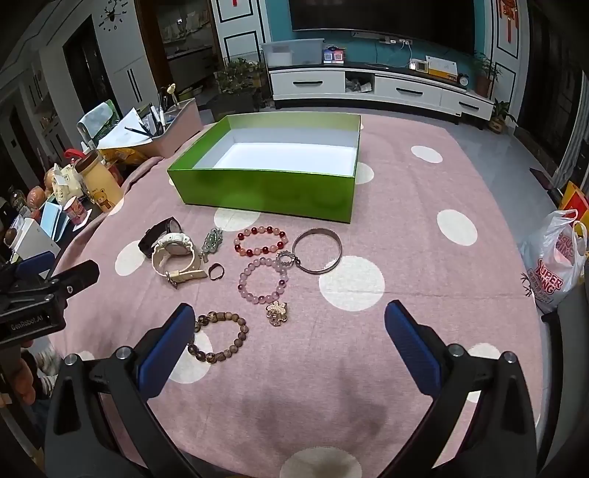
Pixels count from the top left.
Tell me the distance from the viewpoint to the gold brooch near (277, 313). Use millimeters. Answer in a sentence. The gold brooch near (277, 313) sits about 214 millimeters away.
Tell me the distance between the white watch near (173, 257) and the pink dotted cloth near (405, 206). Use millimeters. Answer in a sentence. I get 341 millimeters.
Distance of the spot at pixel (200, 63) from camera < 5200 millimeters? Yes
